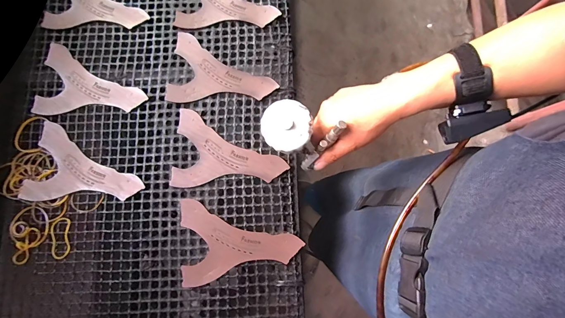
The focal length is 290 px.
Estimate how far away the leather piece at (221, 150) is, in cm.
54.2
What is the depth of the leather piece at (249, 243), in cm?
51.9
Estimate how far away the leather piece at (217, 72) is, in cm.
57.2
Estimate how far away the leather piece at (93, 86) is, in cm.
57.4
